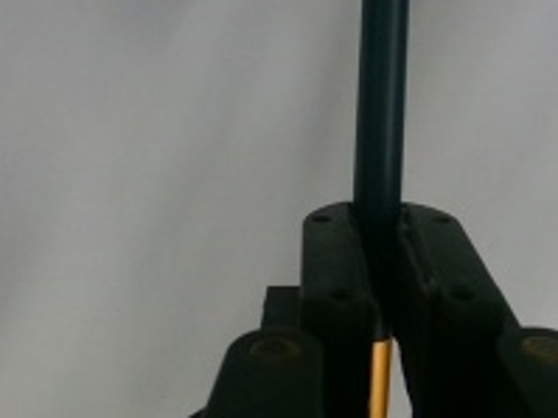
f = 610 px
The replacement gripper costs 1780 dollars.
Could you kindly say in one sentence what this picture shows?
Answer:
The picture shows a black gripper holding a thin, dark teal, pencil-like stick against a pale grey background.
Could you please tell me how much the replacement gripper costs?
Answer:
1780 dollars
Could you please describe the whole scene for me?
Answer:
A black gripper at the bottom of the view is holding a slender, dark teal rod upright between its two fingers. A short gold-coloured section of it shows lower down between the fingers. The background is a plain, light grey surface with soft, blurry shading.
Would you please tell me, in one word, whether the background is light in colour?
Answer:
Yes
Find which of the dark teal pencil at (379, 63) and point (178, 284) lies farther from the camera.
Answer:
point (178, 284)
